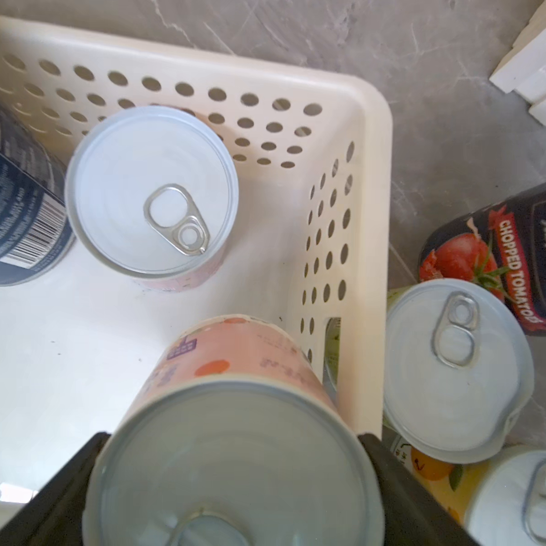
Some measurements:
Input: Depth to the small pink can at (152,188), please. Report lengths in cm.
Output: about 13.8 cm
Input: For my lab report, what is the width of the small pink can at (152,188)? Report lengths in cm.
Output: about 7.7 cm
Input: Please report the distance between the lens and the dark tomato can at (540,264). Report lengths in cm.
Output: about 13.0 cm
